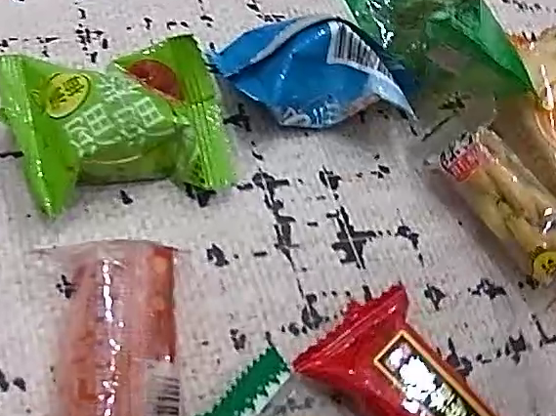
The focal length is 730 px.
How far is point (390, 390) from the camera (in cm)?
16.4
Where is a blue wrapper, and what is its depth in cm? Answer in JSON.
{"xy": [311, 72], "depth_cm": 19.4}
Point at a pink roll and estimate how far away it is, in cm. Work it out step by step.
Pixel: (111, 355)
Opposite edges: (55, 358), (175, 365)
Size in the image = √((175 - 55)² + (365 - 358)²) = 120 px
True size ≈ 2.7 cm
Depth = focal length · true size / size in the image = 730 · 2.7 / 120 = 16.4 cm
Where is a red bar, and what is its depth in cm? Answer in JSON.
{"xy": [428, 395], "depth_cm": 16.4}
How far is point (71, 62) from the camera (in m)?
0.21
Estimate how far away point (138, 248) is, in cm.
16.3
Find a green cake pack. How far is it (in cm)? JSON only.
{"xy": [111, 126], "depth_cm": 16.9}
